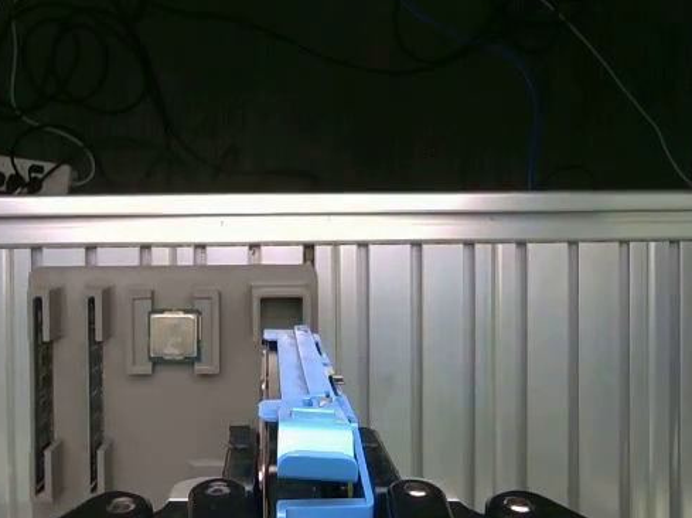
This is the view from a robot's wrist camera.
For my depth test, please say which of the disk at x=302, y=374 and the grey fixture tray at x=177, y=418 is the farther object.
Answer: the grey fixture tray
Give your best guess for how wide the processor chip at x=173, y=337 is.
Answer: about 34 millimeters
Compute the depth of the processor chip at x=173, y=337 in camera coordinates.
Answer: about 385 millimeters
